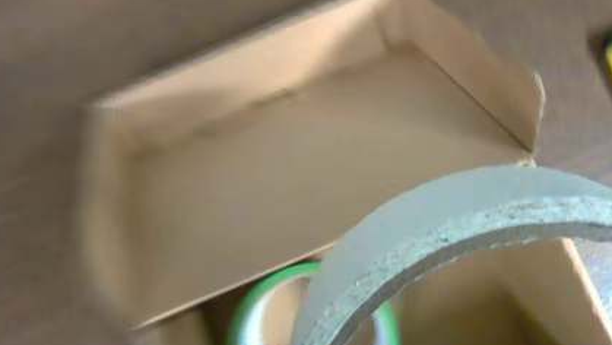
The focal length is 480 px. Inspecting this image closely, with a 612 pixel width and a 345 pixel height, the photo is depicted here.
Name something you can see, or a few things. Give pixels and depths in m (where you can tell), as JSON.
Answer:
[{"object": "green roll", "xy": [240, 329], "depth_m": 0.273}, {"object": "clear tape roll", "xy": [500, 217]}]

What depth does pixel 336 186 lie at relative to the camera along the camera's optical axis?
0.768 feet

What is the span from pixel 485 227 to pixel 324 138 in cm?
19.6

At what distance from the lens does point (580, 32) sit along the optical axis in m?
0.319

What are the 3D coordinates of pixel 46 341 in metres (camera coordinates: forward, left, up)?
(0.306, 0.172, -0.112)

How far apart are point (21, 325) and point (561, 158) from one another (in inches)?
14.67

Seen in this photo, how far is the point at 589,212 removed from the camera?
2.79 inches

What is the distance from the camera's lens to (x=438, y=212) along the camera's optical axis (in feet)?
0.254

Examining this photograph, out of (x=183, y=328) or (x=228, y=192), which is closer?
(x=228, y=192)

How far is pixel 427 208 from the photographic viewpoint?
8.2cm

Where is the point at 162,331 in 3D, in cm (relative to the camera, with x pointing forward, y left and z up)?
(24.5, 7.6, -8.4)

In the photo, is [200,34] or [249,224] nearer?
[249,224]

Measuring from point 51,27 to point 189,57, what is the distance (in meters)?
0.101

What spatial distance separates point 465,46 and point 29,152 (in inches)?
11.31

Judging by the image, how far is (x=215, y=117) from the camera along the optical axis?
309 millimetres

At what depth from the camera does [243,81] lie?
30.0 cm

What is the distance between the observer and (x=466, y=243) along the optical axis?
0.238 ft

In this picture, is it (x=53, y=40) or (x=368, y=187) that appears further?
(x=53, y=40)
